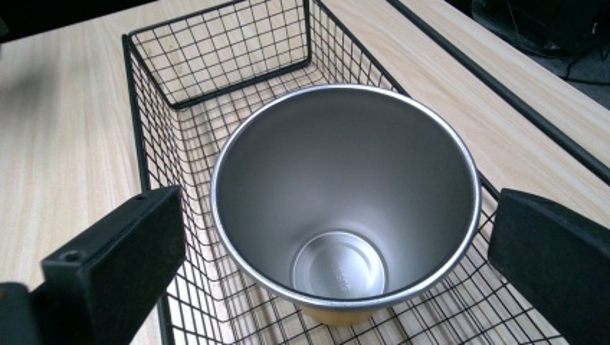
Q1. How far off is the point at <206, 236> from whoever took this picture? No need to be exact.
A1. 219 millimetres

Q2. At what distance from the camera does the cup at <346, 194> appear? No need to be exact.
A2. 184 millimetres

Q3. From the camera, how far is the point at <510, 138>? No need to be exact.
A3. 247 millimetres

